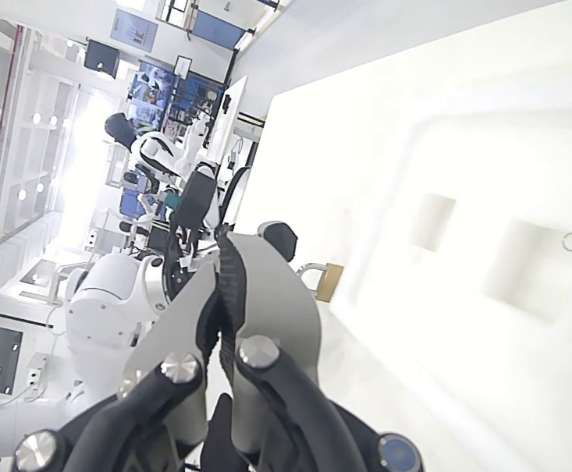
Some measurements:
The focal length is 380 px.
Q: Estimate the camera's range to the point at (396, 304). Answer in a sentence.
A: The point at (396, 304) lies at roughly 31.2 centimeters from the camera.
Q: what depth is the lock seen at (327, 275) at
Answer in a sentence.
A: The range from the camera to the lock seen at (327, 275) is 42.9 centimeters.
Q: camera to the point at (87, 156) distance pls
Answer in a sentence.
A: Along the camera's viewing axis, the point at (87, 156) is 553.1 centimeters out.
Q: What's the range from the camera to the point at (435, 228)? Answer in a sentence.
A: The distance between the lens and the point at (435, 228) is 30.3 centimeters.
